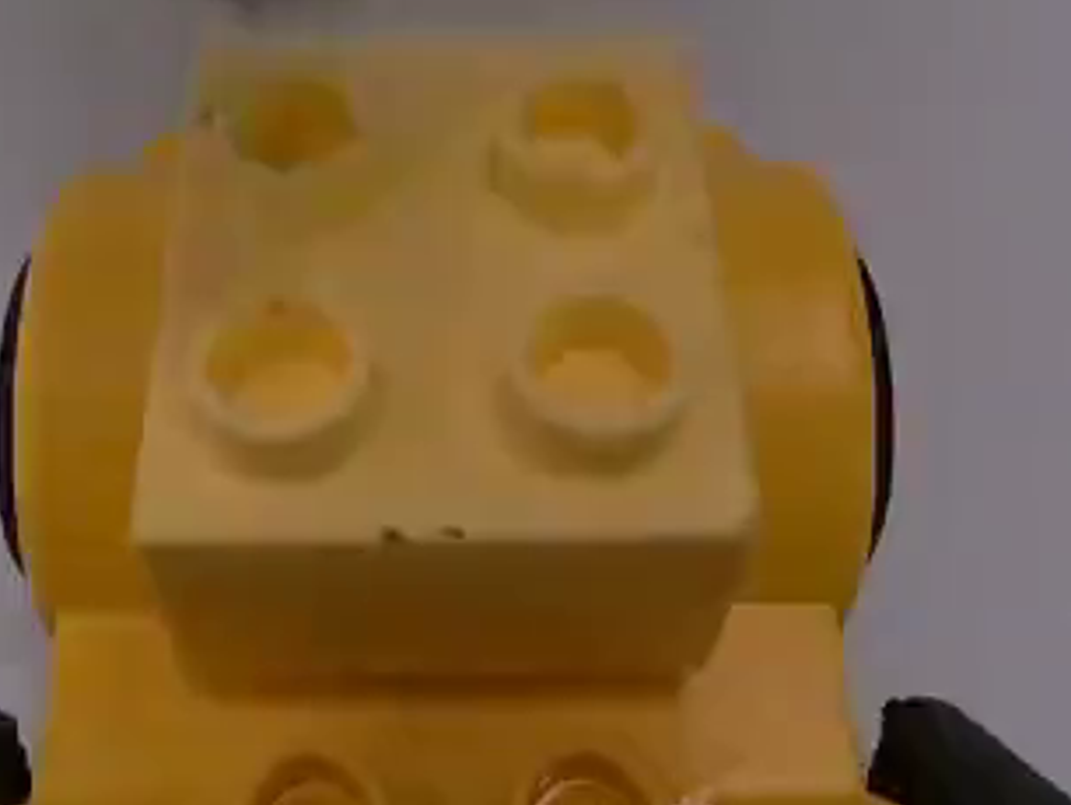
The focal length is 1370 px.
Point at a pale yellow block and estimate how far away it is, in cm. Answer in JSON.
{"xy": [449, 432], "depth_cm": 7.3}
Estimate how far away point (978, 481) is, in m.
0.119
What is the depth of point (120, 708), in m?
0.083
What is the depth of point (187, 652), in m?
0.080
